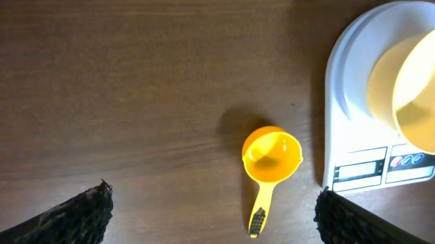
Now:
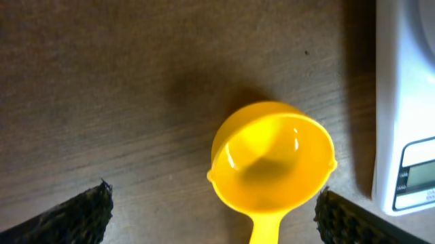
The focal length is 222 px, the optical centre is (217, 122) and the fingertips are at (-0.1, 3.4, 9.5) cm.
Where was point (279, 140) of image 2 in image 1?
[275, 147]
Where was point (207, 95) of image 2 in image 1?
[242, 119]
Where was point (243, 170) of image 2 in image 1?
[256, 161]
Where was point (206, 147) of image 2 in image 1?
[237, 147]
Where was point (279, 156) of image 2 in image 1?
[274, 155]
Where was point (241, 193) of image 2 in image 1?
[255, 171]
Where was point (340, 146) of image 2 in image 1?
[307, 154]
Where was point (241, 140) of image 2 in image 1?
[257, 145]
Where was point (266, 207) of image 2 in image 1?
[267, 180]
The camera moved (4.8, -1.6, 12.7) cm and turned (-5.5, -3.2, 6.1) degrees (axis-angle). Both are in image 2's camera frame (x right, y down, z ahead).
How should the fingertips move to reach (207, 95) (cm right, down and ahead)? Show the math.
Match in image 1: (242, 119)
Lens distortion: small
With the camera's turn undone = (242, 119) rotated by (5.5, 3.2, -6.1) degrees = (253, 94)
Parallax in x = 253 - 207 = 46 px
Pixels from centre = 253 - 217 = 36 px
Depth = (focal length * move right - pixels from centre * move ahead) / parallax = (222 * 4.8 - 36 * 12.7) / 46 = (1065.6 - 457.2) / 46 = 608.4 / 46 = 13.2 cm
Right of the camera = (x - centre x) * depth / focal length = (207 - 217) * 13.2 / 222 = -0.6 cm
Down from the camera = (y - centre y) * depth / focal length = (95 - 122) * 13.2 / 222 = -1.6 cm
From the fingertips = (right, down, depth) - fingertips = (-0.6, -1.6, 13.2) - (-0.1, 3.4, 9.5) = (-0.5, -5.0, 3.7) cm
Is that point where the fingertips would close? no
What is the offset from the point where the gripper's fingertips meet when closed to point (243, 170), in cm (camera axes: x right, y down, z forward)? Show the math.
Match in image 1: (256, 161)
Lens distortion: small
With the camera's turn undone = (256, 161) rotated by (5.5, 3.2, -6.1) degrees = (271, 135)
Parallax in y = 135 - 170 = -35 px
Pixels from centre = 135 - 122 = 13 px
Depth = (focal length * move down - pixels from centre * move ahead) / parallax = (222 * (-1.6) - 13 * 12.7) / (-35) = (-355.2 - 165.1) / (-35) = -520.3 / (-35) = 14.9 cm
Right of the camera = (x - centre x) * depth / focal length = (243 - 217) * 14.9 / 222 = 1.7 cm
Down from the camera = (y - centre y) * depth / focal length = (170 - 122) * 14.9 / 222 = 3.2 cm
From the fingertips = (right, down, depth) - fingertips = (1.7, 3.2, 14.9) - (-0.1, 3.4, 9.5) = (1.8, -0.2, 5.4) cm
Is that point where the fingertips would close? no
